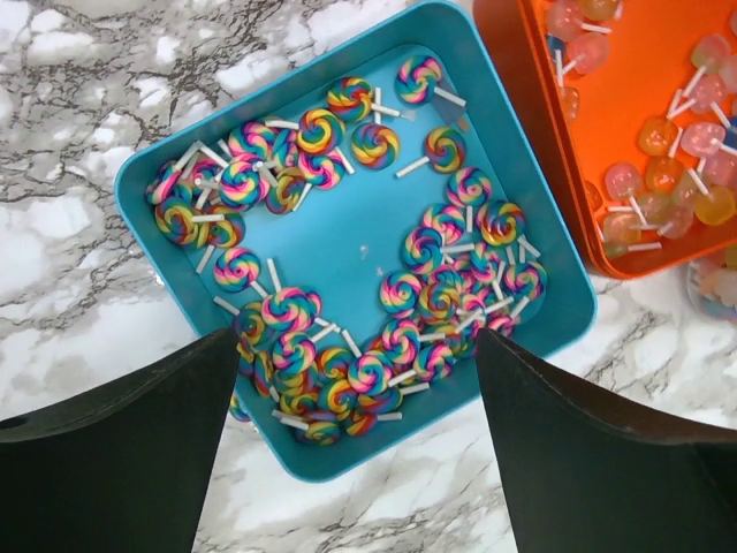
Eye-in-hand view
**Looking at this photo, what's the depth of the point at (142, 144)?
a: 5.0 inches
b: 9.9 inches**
b

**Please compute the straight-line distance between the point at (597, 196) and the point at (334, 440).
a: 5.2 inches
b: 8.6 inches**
b

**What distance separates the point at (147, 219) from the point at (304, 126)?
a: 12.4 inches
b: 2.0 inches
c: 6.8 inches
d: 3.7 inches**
d

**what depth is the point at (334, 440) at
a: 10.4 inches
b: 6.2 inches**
a

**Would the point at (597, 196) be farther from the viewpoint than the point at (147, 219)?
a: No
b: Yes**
b

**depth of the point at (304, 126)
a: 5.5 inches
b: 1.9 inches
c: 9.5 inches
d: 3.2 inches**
c

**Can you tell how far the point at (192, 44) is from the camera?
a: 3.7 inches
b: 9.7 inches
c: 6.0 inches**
b

